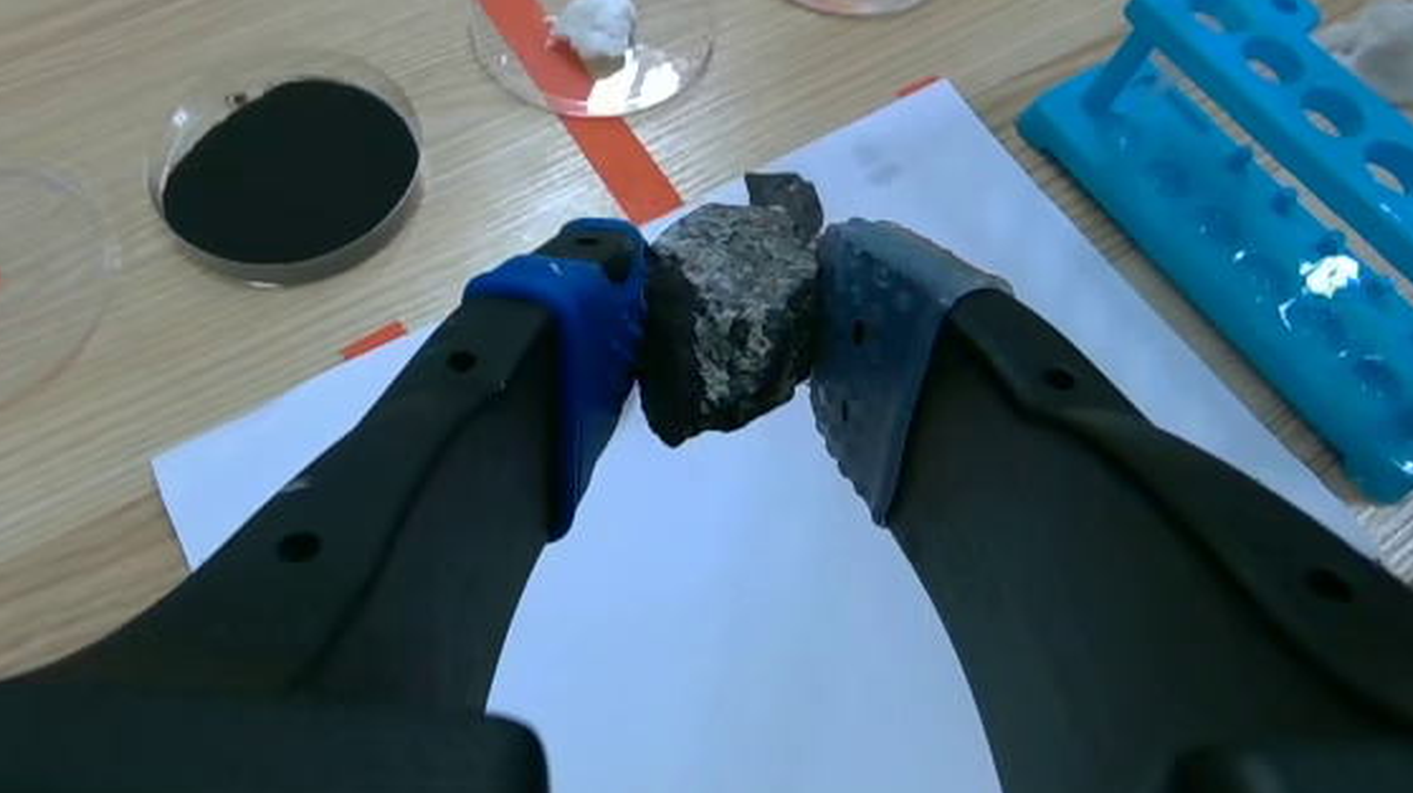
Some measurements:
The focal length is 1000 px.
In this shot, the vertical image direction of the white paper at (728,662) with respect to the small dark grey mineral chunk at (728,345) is down.
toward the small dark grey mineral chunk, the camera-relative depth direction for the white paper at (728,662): closer
